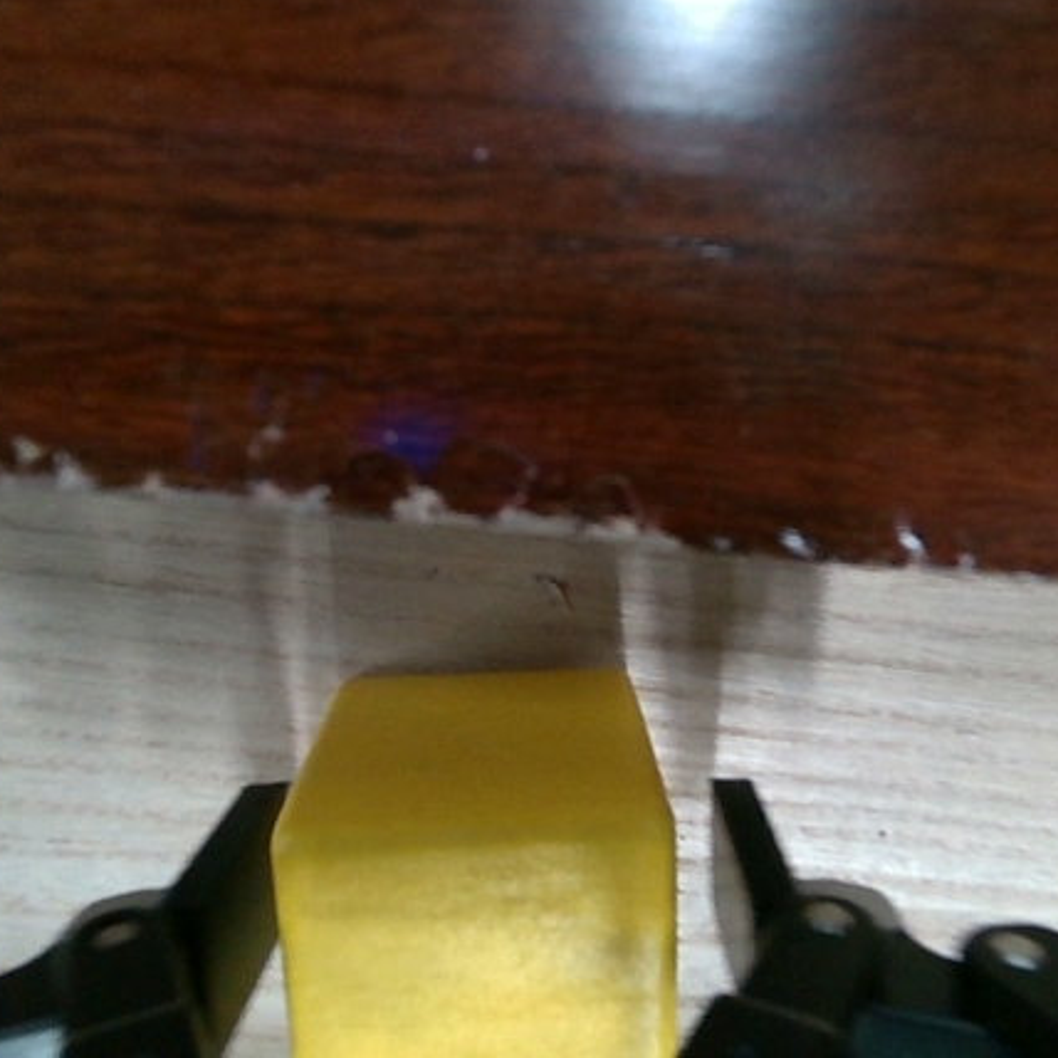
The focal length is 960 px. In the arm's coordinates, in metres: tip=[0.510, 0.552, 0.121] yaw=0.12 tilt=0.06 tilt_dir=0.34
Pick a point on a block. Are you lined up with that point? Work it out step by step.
Block: at (478, 849)
Spot straight below the gripper: (499, 816)
Error right in the image ≈ -0.002 m
Error up in the image ≈ 0.020 m (measured parallel to the ground, though from here the point appears below the landing spot)
Image right, in the arm's axes = (cos(yaw), sin(yaw)) = (cos(0.12), sin(0.12)) = (0.993, 0.120)
Image up, in the arm's axes = (-sin(yaw), cos(yaw)) = (-0.120, 0.993)
Move = error right × image right + error up × image up = -0.002 × (0.993, 0.120) + 0.020 × (-0.120, 0.993) = (-0.004, 0.020) m
New position = tip + move = (0.510, 0.552) + (-0.004, 0.020) = (0.506, 0.572) m
Distance to move = √((-0.004)² + 0.020²) = 0.02040 m
Lined up (within 0.02 m)? 0.02040 ≥ 0.02, so no
